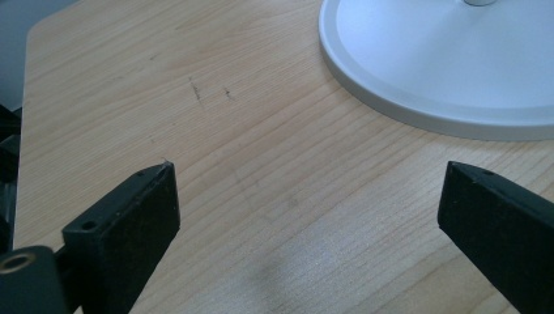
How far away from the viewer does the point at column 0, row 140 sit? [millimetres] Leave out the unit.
1017
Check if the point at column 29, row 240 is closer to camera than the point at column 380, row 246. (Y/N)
N.
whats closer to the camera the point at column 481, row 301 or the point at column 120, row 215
point at column 120, row 215
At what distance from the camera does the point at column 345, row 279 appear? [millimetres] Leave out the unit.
127
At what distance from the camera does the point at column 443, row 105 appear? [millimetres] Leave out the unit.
150
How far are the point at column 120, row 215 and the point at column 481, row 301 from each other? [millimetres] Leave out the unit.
133
